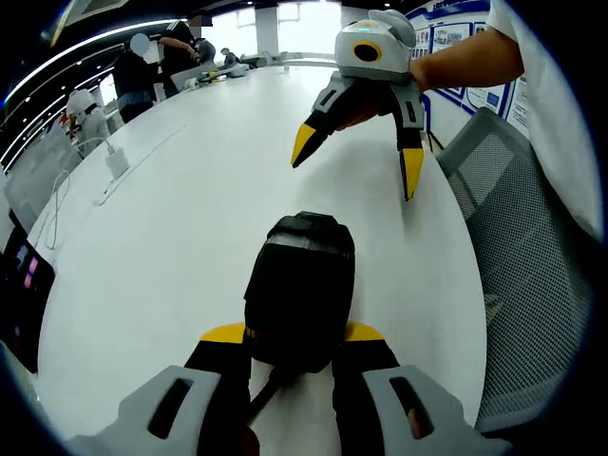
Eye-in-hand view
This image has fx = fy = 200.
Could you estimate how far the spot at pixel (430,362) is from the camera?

Its depth is about 11.0cm.

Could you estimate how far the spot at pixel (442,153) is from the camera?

Its depth is about 29.0cm.

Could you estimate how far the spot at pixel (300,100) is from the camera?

Its depth is about 48.2cm.

